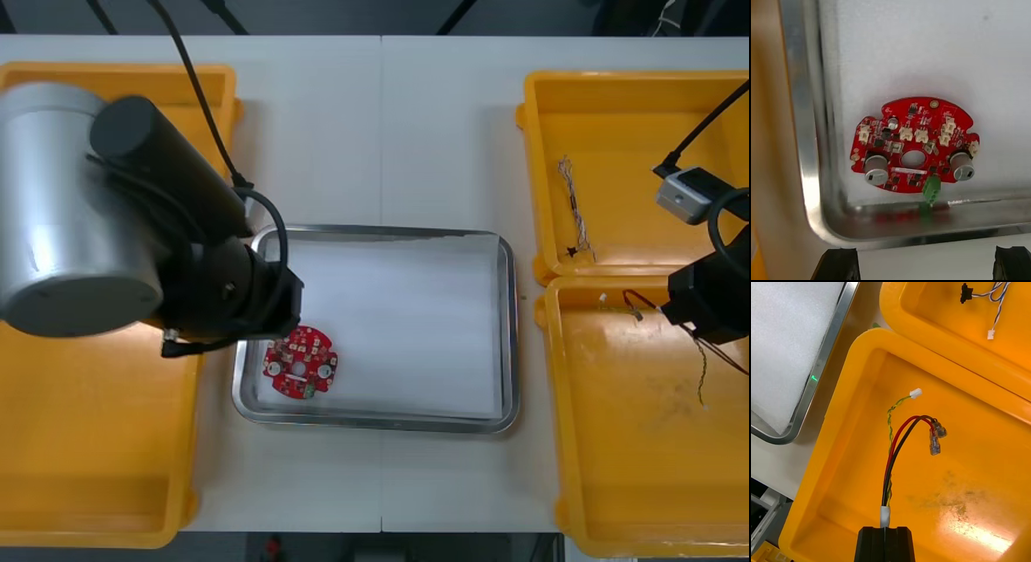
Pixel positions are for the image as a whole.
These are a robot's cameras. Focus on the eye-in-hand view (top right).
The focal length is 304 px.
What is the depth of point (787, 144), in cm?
21.4
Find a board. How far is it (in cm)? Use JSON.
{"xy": [913, 145], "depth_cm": 21.9}
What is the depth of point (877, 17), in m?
0.19
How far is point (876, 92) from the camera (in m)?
0.21
